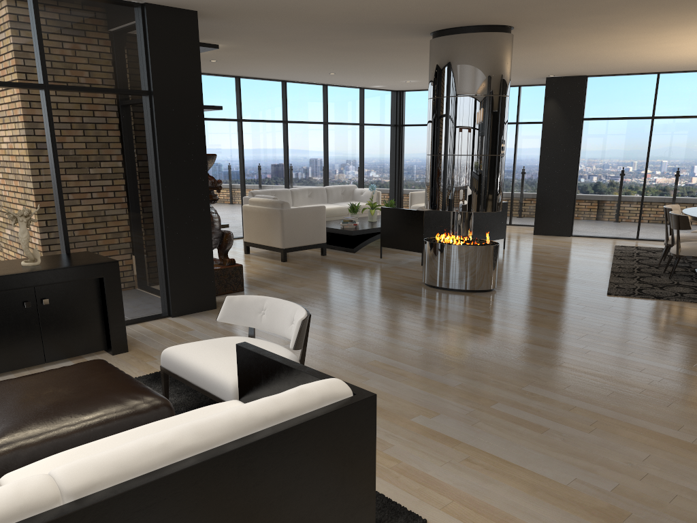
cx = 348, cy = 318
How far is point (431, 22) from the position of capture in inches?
231

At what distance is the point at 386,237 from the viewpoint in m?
8.67

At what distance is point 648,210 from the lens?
10.4 metres

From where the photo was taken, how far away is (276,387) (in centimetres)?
244

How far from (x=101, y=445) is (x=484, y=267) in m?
5.15

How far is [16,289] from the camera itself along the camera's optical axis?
13.9 ft

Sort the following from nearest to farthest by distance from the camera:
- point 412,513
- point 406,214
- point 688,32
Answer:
1. point 412,513
2. point 688,32
3. point 406,214

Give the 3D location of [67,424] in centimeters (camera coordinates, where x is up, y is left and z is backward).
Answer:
(-44, 118, -253)

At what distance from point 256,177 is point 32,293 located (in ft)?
23.0

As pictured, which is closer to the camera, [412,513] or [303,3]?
[412,513]

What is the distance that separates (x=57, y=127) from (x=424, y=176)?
931 cm

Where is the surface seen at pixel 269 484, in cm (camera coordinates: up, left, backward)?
(-50, 24, -181)

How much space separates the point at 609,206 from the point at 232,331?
315 inches

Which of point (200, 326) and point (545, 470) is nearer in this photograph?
point (545, 470)

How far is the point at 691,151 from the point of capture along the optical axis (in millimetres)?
9876

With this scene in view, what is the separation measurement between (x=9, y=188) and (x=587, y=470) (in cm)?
456

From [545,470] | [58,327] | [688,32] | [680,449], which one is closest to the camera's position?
[545,470]

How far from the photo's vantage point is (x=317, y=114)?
11.5 m

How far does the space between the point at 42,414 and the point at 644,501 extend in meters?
2.71

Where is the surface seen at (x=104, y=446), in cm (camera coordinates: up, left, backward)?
(-47, 89, -220)

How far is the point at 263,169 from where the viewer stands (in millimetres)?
10943

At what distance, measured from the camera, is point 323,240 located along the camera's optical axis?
8977mm

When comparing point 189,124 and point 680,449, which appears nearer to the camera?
point 680,449
